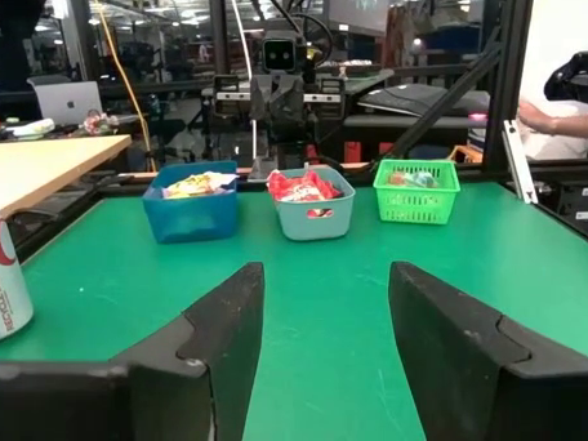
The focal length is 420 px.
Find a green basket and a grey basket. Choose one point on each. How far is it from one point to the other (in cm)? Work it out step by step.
Green basket: at (410, 204), depth ≈ 57.5 cm
Grey basket: at (304, 228), depth ≈ 54.0 cm
Gap in the image plane ≈ 15.2 cm
Depth gap = 57.5 − 54.0 = 3.5 cm
Total distance = √(gap in the image plane² + depth gap²) = √(15.2² + 3.5²) = 15.6 cm
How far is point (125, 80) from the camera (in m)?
2.707
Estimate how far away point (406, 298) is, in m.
0.093
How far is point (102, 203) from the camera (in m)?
0.741
